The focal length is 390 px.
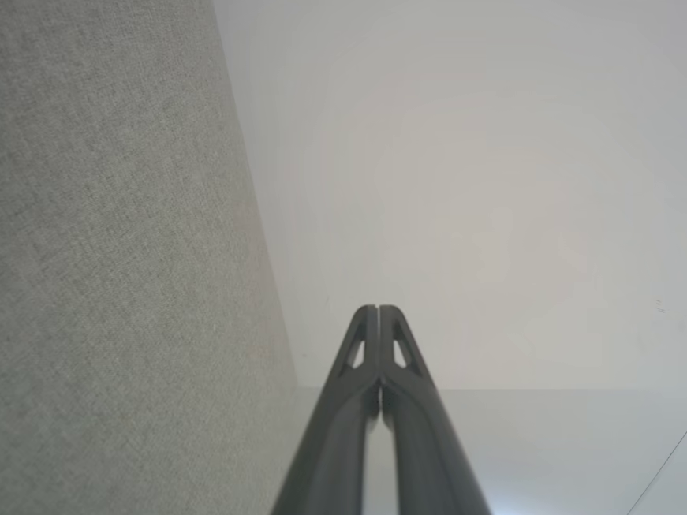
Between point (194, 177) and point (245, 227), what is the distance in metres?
0.096

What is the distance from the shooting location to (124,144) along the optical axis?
197 millimetres

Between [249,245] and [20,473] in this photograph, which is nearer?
[20,473]

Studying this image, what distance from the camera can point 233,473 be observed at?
31.7cm

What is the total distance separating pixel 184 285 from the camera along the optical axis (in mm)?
248

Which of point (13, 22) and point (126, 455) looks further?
point (126, 455)

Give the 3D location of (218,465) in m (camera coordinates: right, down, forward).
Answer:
(-0.090, 0.152, 0.292)

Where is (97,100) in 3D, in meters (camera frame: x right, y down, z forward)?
(-0.109, -0.070, 0.180)

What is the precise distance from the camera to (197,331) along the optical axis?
262mm

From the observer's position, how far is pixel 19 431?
5.78 inches

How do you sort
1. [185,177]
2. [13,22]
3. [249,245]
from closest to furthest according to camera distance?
[13,22]
[185,177]
[249,245]

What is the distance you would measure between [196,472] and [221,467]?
3.9 cm

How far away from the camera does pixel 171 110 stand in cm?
24.1

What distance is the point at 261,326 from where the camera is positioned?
0.387m

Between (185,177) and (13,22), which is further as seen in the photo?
(185,177)

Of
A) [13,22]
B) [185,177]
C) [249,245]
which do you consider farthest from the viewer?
[249,245]

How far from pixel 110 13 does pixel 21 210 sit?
107 millimetres

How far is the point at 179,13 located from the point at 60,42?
0.121 meters

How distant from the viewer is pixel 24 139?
0.479 ft

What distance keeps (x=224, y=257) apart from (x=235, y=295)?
37mm

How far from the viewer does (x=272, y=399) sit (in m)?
0.419

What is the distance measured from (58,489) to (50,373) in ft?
0.159

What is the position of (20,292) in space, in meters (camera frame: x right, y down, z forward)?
(-0.115, 0.012, 0.146)
